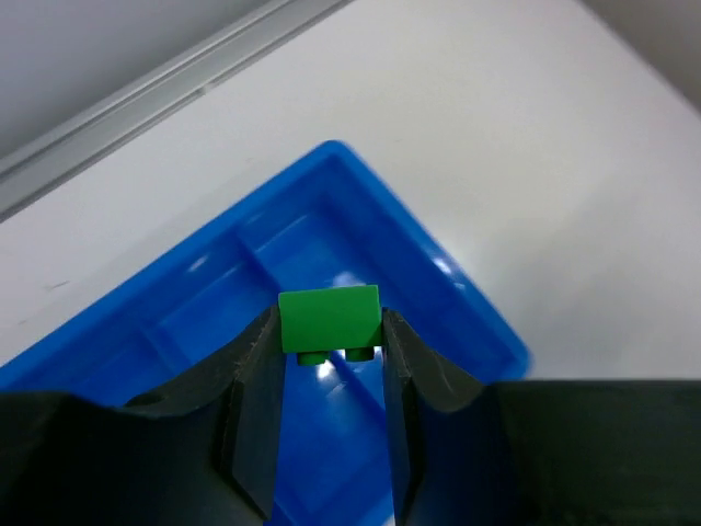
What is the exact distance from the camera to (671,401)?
32 mm

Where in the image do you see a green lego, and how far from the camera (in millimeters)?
(330, 318), 133 millimeters

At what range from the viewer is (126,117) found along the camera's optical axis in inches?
14.28

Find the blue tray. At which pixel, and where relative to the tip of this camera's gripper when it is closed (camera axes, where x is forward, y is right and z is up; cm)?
(438,274), offset (13.2, 6.2, 1.1)

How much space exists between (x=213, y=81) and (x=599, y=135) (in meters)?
0.378

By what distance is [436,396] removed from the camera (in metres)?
0.073

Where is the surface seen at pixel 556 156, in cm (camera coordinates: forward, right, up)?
(41.3, 19.6, 10.4)

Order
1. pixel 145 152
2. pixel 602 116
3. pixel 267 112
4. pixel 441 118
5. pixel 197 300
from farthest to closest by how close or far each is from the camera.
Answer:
pixel 602 116, pixel 441 118, pixel 267 112, pixel 145 152, pixel 197 300

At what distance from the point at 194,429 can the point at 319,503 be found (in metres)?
0.281

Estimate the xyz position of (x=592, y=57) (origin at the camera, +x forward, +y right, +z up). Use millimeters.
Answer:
(454, 253, 220)

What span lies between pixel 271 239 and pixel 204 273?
0.063m

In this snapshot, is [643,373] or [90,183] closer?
[90,183]

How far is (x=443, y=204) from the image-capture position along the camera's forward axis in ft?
1.250

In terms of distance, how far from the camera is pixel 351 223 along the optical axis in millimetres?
343

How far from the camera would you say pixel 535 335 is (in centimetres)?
36.2

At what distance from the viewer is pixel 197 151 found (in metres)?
0.361

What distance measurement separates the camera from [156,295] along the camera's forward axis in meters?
0.266

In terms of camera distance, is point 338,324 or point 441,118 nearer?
point 338,324

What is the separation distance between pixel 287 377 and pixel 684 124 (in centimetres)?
47.8
